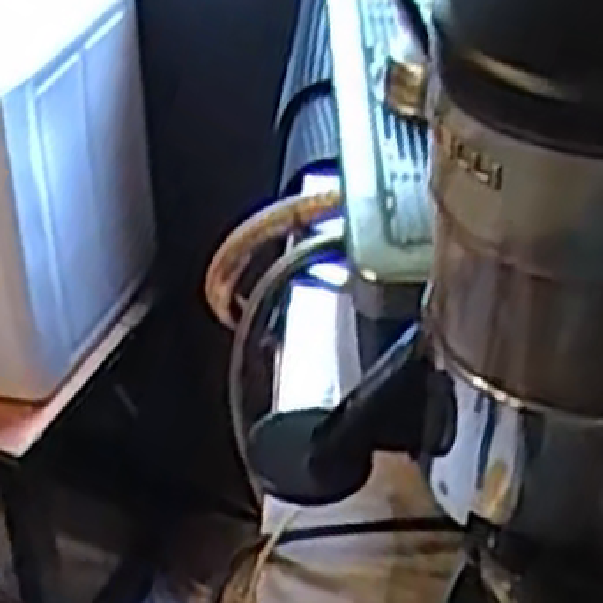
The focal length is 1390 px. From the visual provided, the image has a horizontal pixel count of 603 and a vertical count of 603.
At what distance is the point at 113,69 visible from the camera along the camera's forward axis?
1.575 meters

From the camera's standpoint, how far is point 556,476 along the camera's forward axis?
652 mm

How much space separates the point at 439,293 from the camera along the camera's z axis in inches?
21.12

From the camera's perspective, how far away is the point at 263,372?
37.78 inches

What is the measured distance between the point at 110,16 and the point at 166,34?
13.7cm

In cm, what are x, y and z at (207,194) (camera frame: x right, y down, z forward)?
(-11.8, -13.3, 173.1)

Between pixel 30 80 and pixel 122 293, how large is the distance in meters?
0.389

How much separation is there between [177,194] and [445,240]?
1275 millimetres

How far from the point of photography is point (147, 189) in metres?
1.746

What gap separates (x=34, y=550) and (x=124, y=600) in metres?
0.209

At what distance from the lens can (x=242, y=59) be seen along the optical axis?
154.3 centimetres

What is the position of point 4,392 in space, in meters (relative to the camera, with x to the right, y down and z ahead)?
(-0.327, 0.100, 1.523)

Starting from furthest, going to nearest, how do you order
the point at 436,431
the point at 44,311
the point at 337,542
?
the point at 44,311
the point at 337,542
the point at 436,431

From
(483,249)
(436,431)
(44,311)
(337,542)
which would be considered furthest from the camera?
(44,311)

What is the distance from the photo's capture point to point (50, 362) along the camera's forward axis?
5.036ft

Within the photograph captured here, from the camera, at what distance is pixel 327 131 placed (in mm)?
1179

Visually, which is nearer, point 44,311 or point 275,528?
point 275,528

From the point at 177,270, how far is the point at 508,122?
1391 millimetres

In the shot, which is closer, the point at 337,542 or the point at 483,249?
the point at 483,249

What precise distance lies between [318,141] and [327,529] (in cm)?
51.1

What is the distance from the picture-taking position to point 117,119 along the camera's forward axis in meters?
1.616

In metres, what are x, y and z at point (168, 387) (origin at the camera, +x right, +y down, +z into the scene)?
(-0.184, 0.117, 1.919)

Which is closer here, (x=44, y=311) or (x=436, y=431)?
(x=436, y=431)
